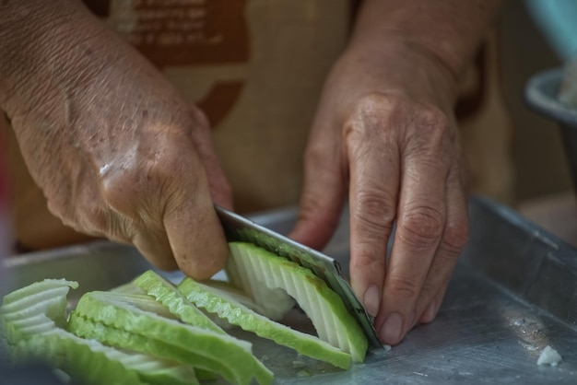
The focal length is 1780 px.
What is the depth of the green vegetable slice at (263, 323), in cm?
75.1
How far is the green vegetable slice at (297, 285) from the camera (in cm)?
76.5
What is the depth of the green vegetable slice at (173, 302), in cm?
76.0
